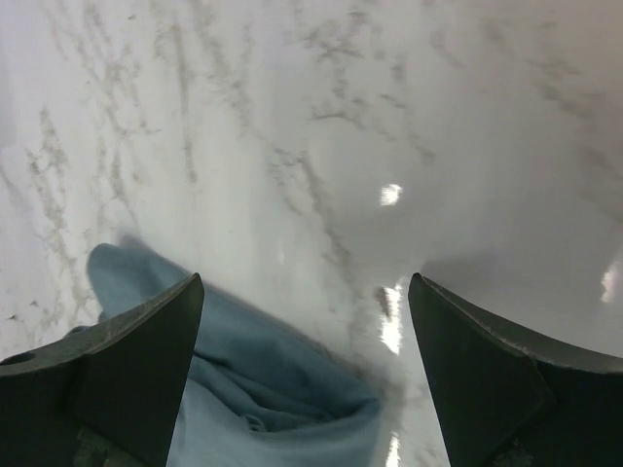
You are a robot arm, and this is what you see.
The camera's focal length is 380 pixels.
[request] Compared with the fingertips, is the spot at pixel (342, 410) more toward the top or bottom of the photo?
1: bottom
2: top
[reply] 1
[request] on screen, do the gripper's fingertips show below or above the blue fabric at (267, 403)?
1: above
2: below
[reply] 1
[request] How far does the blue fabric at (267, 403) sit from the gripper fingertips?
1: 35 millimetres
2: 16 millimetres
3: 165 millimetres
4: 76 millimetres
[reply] 4
